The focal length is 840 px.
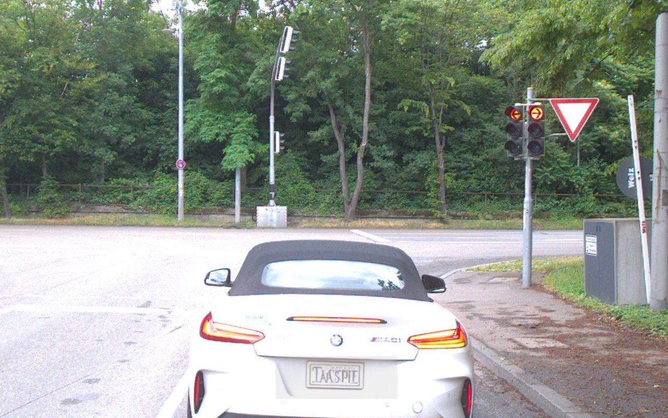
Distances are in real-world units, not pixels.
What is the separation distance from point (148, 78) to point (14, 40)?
1016 centimetres

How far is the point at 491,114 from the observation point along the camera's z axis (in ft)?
139

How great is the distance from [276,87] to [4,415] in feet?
129

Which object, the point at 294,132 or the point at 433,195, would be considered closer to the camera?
the point at 433,195

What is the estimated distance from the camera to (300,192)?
1625 inches

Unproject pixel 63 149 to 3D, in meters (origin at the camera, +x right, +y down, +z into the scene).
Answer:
(-12.54, -2.61, 38.52)

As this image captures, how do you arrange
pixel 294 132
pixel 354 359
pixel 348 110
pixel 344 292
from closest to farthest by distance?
pixel 354 359
pixel 344 292
pixel 348 110
pixel 294 132

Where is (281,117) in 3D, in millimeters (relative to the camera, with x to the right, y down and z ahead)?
(-2819, -4602, 44387)

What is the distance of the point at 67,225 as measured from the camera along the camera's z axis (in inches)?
1514

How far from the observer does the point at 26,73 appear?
40026 mm

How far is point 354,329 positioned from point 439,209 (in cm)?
3658

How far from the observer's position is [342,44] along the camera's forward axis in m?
41.6

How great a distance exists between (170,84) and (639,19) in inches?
1497

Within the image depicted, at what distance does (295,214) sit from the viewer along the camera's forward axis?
40861 mm

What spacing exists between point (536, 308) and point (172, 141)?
32058mm

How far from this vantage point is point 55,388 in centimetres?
714

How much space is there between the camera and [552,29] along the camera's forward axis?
54.1 ft

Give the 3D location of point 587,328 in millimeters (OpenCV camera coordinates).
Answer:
(3194, 1438, 10601)

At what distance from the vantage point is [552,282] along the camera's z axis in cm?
1552

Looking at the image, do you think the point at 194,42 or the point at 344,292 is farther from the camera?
the point at 194,42

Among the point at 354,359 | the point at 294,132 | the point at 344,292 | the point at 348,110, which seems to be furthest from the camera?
the point at 294,132

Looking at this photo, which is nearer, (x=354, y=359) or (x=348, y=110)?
(x=354, y=359)

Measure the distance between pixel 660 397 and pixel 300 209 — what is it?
3454 cm
